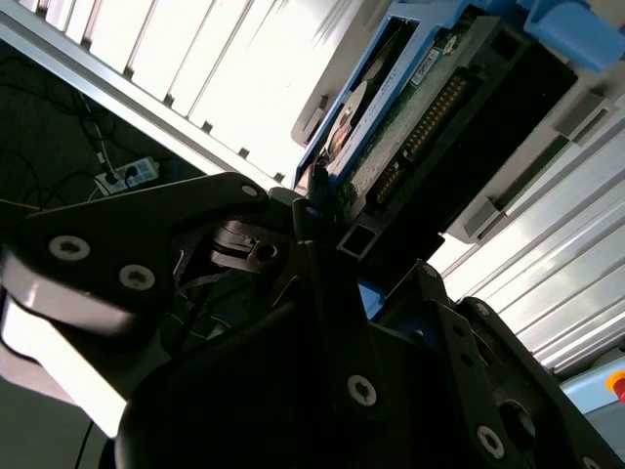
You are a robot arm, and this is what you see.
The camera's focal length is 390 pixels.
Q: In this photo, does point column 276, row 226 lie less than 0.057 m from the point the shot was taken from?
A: no
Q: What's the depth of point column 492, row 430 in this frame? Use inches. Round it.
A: about 3 in
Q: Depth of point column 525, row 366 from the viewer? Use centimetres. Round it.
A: about 11 cm
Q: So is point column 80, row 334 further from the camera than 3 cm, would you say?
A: yes
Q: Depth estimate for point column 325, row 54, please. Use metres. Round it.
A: about 0.31 m
